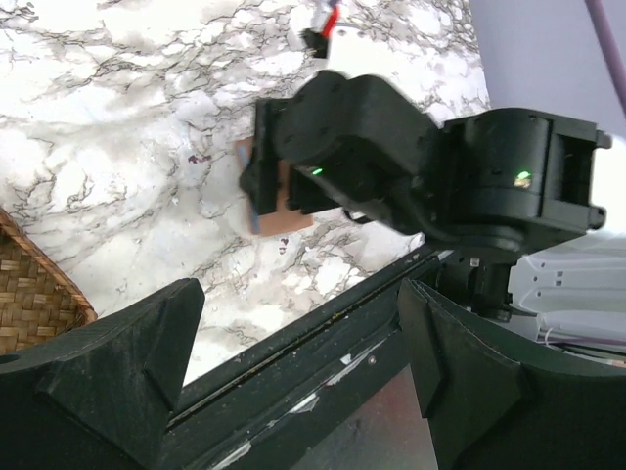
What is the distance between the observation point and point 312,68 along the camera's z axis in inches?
18.82

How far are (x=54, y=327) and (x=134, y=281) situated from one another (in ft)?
0.234

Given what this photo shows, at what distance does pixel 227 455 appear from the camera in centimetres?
40.2

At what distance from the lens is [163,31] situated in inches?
14.70

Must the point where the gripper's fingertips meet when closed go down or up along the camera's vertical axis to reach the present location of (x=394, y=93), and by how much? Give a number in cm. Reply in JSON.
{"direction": "up", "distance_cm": 9.7}

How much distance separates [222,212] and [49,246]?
156mm

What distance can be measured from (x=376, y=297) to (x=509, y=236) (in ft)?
1.117

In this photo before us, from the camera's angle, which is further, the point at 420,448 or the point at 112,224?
the point at 420,448

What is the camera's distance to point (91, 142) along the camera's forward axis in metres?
0.336

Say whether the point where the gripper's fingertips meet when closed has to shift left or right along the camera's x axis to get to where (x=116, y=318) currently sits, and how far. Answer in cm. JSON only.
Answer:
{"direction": "left", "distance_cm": 4.5}

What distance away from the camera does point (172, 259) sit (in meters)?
0.375

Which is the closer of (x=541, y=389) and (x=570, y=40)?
(x=541, y=389)

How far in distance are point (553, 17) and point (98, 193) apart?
72.3 centimetres

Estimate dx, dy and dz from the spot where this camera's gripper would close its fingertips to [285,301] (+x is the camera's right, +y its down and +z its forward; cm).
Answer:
(-3.0, 5.3, 30.1)

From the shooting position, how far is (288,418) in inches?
17.56

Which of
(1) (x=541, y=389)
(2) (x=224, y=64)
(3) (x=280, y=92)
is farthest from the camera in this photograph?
(3) (x=280, y=92)

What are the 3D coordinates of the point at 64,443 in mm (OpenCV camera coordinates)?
(-47, 38, 71)

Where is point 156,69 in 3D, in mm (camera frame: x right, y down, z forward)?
(-155, -166, 369)

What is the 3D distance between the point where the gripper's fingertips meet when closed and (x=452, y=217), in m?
0.119

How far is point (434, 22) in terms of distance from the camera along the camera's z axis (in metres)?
0.626

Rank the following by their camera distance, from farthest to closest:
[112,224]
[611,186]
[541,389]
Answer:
[112,224] > [611,186] > [541,389]

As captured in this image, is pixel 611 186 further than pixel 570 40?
No

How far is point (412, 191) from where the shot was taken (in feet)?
0.724

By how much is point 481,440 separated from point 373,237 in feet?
1.508

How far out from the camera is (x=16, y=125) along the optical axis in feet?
1.000

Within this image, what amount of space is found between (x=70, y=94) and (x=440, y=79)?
0.536 meters

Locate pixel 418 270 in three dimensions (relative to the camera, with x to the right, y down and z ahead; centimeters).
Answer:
(15.7, 4.8, 59.1)
